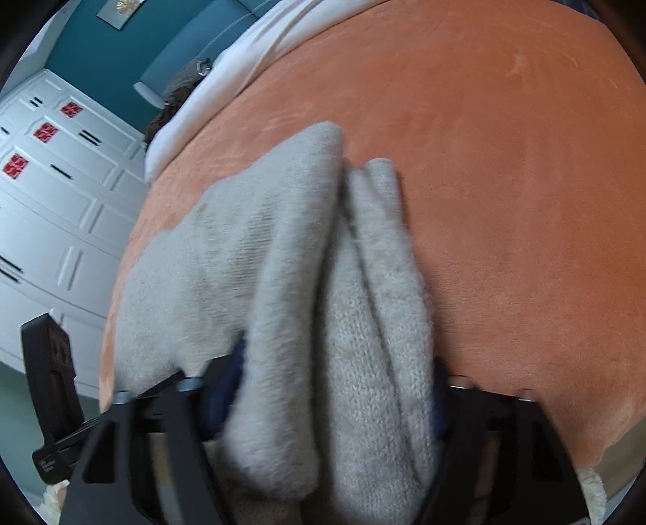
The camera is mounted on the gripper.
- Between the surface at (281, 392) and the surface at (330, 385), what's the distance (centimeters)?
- 1.9 centimeters
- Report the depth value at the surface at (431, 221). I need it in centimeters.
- 13.5 centimeters
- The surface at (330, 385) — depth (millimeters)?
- 87 millimeters
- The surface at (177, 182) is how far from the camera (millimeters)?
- 602 millimeters
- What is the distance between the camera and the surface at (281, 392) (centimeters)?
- 7.7 centimeters
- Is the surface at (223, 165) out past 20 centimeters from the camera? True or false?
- true
